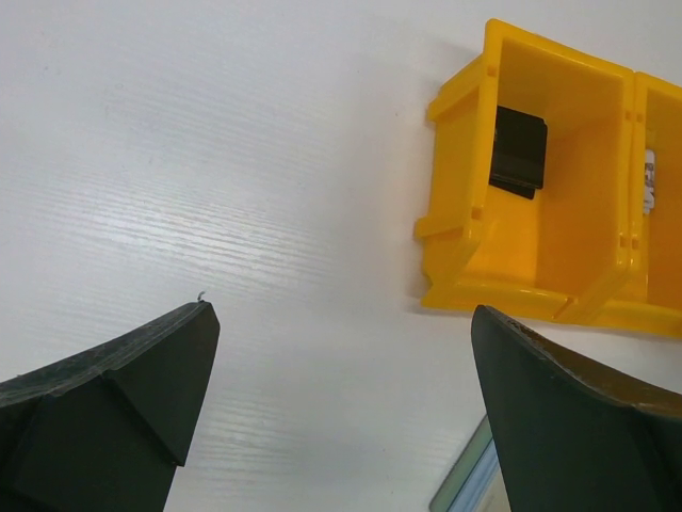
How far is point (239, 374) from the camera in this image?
0.956 feet

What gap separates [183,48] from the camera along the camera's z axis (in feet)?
0.98

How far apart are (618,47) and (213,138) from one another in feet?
1.21

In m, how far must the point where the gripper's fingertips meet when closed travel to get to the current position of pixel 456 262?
0.14

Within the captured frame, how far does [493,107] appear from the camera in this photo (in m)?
0.27

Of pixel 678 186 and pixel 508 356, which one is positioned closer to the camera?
pixel 508 356

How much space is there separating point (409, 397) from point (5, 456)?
0.936ft

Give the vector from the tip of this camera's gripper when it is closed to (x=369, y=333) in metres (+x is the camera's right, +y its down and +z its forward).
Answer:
(0.019, 0.035, 0.169)

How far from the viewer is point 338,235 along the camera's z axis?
318mm

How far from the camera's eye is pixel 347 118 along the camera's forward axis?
328 mm

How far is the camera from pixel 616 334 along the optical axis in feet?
1.25

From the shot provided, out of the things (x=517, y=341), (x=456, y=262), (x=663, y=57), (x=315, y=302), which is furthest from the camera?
(x=663, y=57)

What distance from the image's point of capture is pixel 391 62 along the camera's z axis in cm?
34.2

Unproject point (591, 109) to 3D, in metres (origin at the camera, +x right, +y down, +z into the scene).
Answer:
(0.177, -0.104, 0.320)

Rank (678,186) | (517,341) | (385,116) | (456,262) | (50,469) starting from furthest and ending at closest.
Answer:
(678,186), (385,116), (456,262), (517,341), (50,469)

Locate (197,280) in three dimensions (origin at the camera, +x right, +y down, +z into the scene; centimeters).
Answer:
(-8.9, 1.5, 28.9)

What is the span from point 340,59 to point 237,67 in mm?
73

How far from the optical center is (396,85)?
34.1 centimetres

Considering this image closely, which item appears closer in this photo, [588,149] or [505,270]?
[588,149]

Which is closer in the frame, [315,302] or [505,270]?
[315,302]

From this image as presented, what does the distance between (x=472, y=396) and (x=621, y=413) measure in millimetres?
292

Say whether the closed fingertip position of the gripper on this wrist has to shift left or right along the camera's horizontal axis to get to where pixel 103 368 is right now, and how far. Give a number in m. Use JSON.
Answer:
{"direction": "left", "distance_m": 0.046}

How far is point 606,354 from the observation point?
0.38 meters

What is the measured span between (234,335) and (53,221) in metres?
0.12

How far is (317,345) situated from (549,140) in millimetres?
242

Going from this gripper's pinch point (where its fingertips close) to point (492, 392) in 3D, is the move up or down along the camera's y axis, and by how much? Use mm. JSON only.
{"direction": "down", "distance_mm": 18}

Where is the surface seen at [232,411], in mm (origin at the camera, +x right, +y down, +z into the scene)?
(-67, 97, 288)
